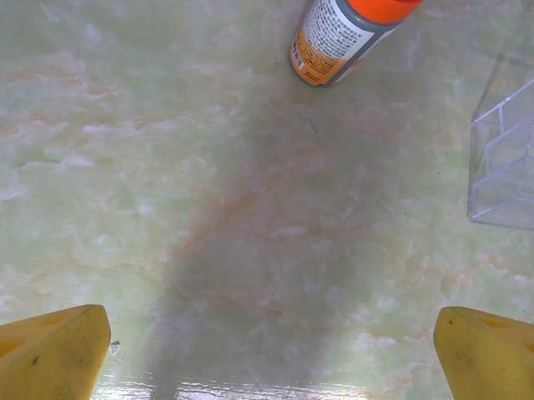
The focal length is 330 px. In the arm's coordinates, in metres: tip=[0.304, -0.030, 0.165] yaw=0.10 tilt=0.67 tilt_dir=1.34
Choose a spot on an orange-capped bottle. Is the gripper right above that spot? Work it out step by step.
Orange-capped bottle: at (340, 31)
Going straight down, the gripper lands at: (220, 262)
Gap right in the picture ≈ 0.061 m
Gap up in the picture ≈ 0.145 m
Picture right, in the arm's axes = (cos(yaw), sin(yaw)) = (cos(0.10), sin(0.10)) = (0.995, 0.100)
Picture up, in the arm's axes = (-sin(yaw), cos(yaw)) = (-0.100, 0.995)
Move = gap right × picture right + gap up × picture up = 0.061 × (0.995, 0.100) + 0.145 × (-0.100, 0.995) = (0.046, 0.150) m
New position = tip + move = (0.304, -0.030) + (0.046, 0.150) = (0.350, 0.120) m
Length of the move = √(0.046² + 0.150²) = 0.157 m
Lined up (within 0.02 m)? 0.157 ≥ 0.02, so no
